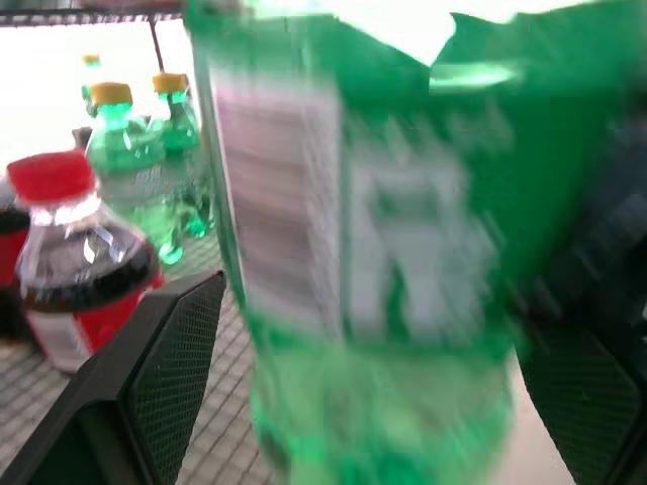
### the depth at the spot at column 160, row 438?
6.4 cm

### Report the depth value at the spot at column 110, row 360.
6.1 cm

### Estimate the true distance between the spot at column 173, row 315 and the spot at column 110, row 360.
1.2 cm

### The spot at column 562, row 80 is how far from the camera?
5.5 cm

